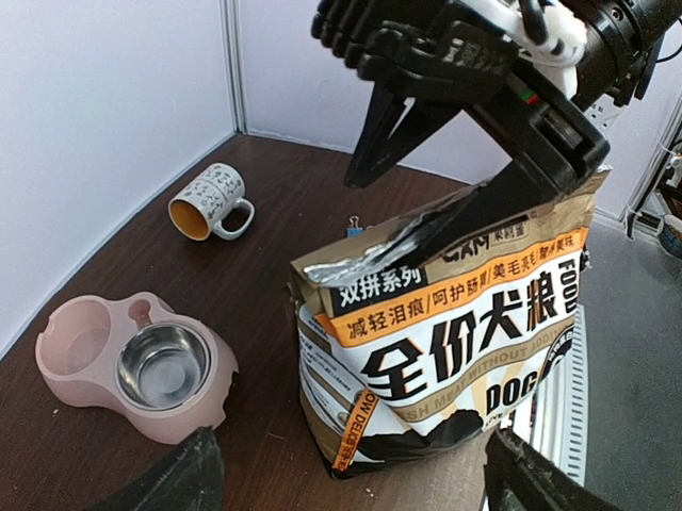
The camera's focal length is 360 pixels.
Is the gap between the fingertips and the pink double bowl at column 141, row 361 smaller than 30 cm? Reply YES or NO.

NO

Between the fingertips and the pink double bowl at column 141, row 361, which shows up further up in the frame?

the pink double bowl at column 141, row 361

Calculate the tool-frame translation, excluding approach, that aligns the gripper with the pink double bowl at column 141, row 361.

left by 26.3 cm; down by 17.9 cm

